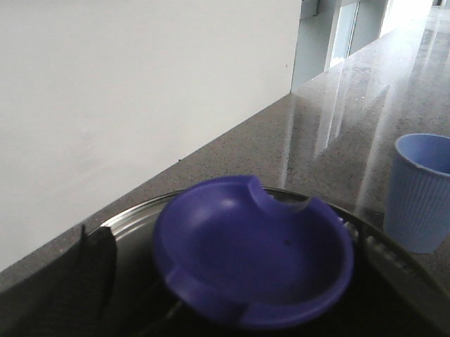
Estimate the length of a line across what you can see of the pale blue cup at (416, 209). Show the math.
True span ~ 12.6 cm
Edge pixels: (416, 133), (416, 252)
Span in the image = 252 - 133 = 119 px
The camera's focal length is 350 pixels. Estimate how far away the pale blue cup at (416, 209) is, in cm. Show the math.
Distance from the camera = focal length * true span / span in the image = 350 * 12.6 / 119 = 37.1 cm
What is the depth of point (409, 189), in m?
0.338
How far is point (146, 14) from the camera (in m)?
0.381
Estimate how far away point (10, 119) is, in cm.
29.6
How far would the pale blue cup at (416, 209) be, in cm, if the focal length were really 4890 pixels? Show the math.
Distance from the camera = focal length * true span / span in the image = 4890 * 12.6 / 119 = 517.8 cm
